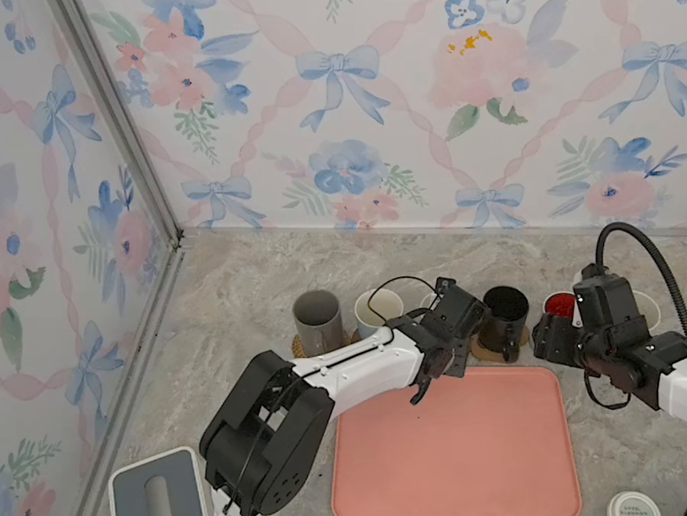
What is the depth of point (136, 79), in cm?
98.8
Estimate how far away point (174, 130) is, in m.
1.072
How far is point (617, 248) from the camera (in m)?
1.206
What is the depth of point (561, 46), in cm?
95.0
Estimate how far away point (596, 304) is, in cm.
68.3
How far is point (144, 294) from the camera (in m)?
1.171
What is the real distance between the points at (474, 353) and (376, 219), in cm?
39.0
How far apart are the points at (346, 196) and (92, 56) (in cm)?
50.4
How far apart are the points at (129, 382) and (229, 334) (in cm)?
19.7
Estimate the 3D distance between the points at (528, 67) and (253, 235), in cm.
65.1
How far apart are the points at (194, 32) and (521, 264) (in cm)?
73.0
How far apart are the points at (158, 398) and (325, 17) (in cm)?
69.7
